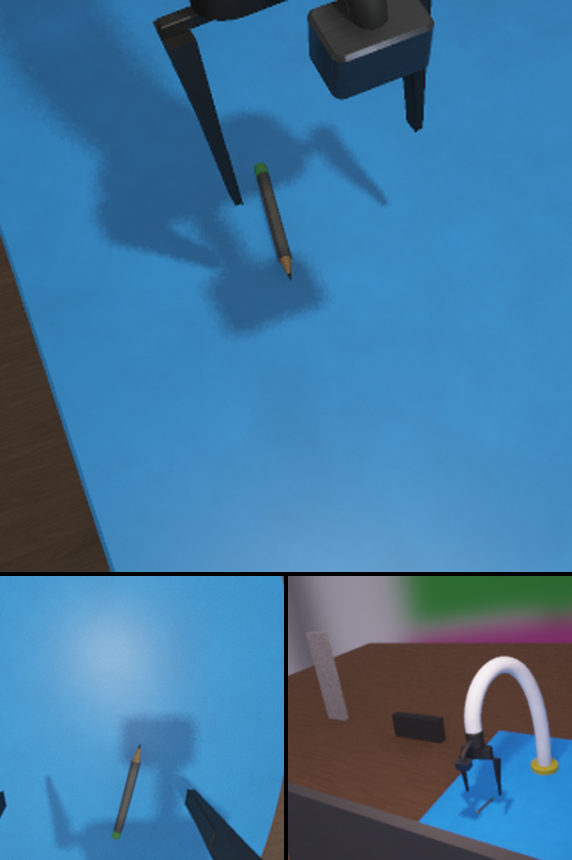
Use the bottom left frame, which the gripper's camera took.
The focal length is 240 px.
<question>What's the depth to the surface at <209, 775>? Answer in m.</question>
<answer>Around 0.203 m.</answer>
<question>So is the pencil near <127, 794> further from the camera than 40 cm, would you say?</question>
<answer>No</answer>
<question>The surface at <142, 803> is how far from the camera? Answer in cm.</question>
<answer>It's about 20.3 cm away.</answer>
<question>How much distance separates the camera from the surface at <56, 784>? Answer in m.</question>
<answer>About 0.196 m from the camera.</answer>
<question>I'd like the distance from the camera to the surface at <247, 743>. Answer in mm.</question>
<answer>Estimated at 202 mm.</answer>
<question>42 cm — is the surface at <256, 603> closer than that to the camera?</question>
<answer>Yes</answer>
